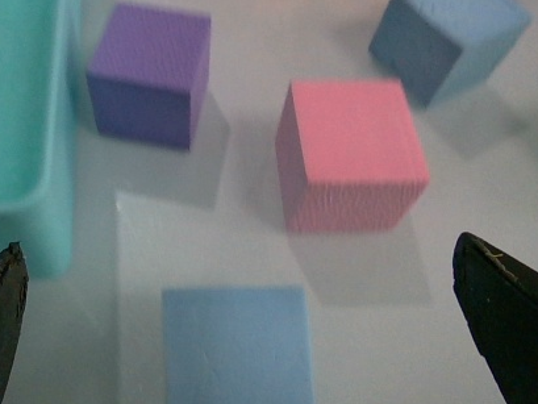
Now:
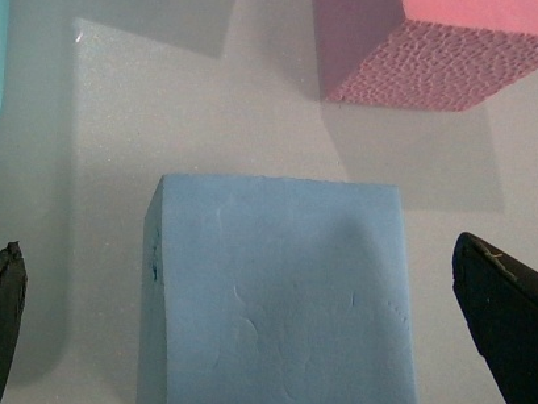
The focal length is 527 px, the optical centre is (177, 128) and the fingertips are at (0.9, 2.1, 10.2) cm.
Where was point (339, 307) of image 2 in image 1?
[267, 362]
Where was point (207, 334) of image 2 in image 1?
[188, 380]
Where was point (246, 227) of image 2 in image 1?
[210, 318]
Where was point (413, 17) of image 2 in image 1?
[313, 181]
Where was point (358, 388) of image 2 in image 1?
out of view
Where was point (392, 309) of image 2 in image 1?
[300, 362]
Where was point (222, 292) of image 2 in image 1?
[197, 357]
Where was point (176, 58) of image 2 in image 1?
[184, 213]
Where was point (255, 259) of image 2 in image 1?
[216, 337]
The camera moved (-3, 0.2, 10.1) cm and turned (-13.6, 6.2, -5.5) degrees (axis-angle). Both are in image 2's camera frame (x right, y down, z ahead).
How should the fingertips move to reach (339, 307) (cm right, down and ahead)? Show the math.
Match in image 1: (267, 362)
Lens distortion: small
Without the rotation = (267, 362) rotated by (13.6, -6.2, 5.5) degrees = (189, 227)
Shift in x = 189 - 339 = -150 px
Pixels from centre = 189 - 177 = 12 px
Depth = (focal length * move right - pixels from centre * move ahead) / shift = (527 * (-3) - 12 * 10.1) / (-150) = (-1581 - 121.2) / (-150) = -1702.2 / (-150) = 11.3 cm
Right of the camera = (x - centre x) * depth / focal length = (339 - 177) * 11.3 / 527 = 3.5 cm
Down from the camera = (y - centre y) * depth / focal length = (307 - 128) * 11.3 / 527 = 3.8 cm
From the fingertips = (right, down, depth) - fingertips = (3.5, 3.8, 11.3) - (0.9, 2.1, 10.2) = (2.6, 1.7, 1.1) cm
Between the fingers? no
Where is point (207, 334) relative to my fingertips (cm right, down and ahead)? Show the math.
Match in image 1: (188, 380)
Lens distortion: small
Without the rotation = (188, 380) rotated by (13.6, -6.2, 5.5) degrees = (115, 238)
Shift in y = 238 - 334 = -96 px
Pixels from centre = 238 - 128 = 110 px
Depth = (focal length * move down - pixels from centre * move ahead) / shift = (527 * 0.2 - 110 * 10.1) / (-96) = (105.4 - 1111) / (-96) = -1005.6 / (-96) = 10.5 cm
Right of the camera = (x - centre x) * depth / focal length = (207 - 177) * 10.5 / 527 = 0.6 cm
Down from the camera = (y - centre y) * depth / focal length = (334 - 128) * 10.5 / 527 = 4.1 cm
From the fingertips = (right, down, depth) - fingertips = (0.6, 4.1, 10.5) - (0.9, 2.1, 10.2) = (-0.3, 2.0, 0.3) cm
Between the fingers? no
